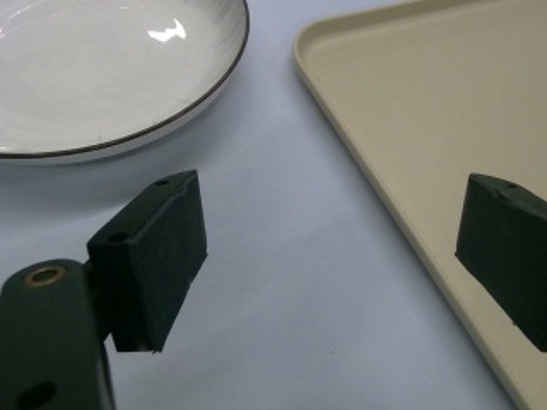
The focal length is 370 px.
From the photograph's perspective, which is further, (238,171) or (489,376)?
(238,171)

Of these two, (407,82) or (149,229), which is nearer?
(149,229)

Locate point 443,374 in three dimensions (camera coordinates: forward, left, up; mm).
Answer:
(146, -70, -70)

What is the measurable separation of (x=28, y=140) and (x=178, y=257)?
13.9cm

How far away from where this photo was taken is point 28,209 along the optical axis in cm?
17.4

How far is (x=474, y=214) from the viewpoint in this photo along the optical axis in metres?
0.094

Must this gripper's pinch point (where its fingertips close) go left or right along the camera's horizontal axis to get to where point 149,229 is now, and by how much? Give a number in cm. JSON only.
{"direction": "left", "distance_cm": 4.6}

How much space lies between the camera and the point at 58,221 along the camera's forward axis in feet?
0.563

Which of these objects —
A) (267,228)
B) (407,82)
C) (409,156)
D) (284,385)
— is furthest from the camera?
(407,82)

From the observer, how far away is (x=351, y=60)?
0.234 metres

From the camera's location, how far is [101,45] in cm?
22.3

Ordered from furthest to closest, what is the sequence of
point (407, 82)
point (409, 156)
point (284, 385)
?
point (407, 82)
point (409, 156)
point (284, 385)

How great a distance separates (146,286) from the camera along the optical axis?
76 mm

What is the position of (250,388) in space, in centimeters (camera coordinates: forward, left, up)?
(14.1, 0.8, -7.0)

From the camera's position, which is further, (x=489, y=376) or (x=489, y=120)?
(x=489, y=120)

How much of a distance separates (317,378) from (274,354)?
0.063ft

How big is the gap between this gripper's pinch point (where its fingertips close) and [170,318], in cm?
5.4

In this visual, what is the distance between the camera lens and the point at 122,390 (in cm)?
14.0

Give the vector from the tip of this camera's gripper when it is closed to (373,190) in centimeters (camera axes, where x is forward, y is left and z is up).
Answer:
(7.8, -3.1, 1.4)

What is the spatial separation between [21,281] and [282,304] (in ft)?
0.338

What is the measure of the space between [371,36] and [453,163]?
0.109 meters

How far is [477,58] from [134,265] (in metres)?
0.264

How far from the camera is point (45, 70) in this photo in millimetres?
211

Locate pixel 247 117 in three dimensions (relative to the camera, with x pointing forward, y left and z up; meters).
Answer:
(0.207, 0.014, 0.049)

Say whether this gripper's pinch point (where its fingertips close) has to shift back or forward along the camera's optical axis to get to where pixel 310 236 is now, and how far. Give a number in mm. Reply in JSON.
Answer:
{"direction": "forward", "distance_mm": 63}

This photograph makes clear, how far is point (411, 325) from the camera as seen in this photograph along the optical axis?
0.155 m

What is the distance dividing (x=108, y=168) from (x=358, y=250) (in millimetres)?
126
